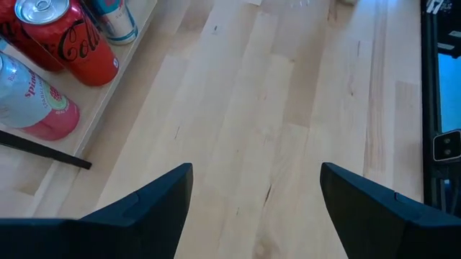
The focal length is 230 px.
vertical aim offset for the red can at (13, 33), gripper frame:
up 2.8 in
required lateral move for the red can at (13, 33):
left
fingertip approach offset of the red can at (13, 33):
8.2 in
